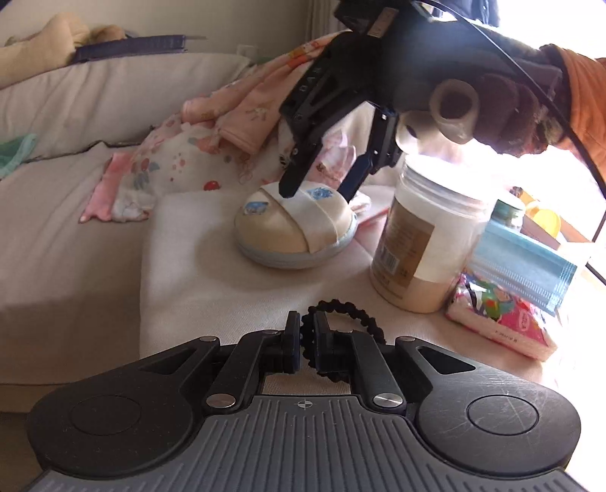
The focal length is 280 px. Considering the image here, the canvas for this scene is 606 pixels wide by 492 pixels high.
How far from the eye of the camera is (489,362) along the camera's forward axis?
0.556 feet

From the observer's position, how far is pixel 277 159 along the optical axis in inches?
14.30

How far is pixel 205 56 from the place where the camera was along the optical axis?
2.174 ft

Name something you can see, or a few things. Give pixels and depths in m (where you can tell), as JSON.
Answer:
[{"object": "tissue pack", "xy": [500, 322], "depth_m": 0.175}, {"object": "blue face mask", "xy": [527, 261], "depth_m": 0.189}, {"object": "green-lidded jar", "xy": [511, 212], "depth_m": 0.235}, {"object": "tall plastic jar", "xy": [420, 242], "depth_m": 0.175}, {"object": "black braided bracelet", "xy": [352, 316]}]

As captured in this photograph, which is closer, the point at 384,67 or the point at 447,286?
the point at 384,67

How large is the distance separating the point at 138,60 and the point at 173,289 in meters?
0.785

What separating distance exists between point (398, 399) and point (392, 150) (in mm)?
233

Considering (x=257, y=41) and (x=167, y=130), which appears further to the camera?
(x=257, y=41)

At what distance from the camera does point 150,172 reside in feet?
1.239

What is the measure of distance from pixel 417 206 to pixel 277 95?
1.006 ft

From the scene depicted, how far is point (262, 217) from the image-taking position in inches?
8.57

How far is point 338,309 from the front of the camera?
0.627ft

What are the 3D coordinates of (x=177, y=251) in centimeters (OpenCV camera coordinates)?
(-10.6, 0.2, 22.3)

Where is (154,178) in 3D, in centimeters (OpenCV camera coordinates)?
(-22.5, -10.8, 37.6)

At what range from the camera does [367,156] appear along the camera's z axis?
24.8cm

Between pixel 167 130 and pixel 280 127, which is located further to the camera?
pixel 167 130

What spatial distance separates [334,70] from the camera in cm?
16.0

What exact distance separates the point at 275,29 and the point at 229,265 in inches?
43.15
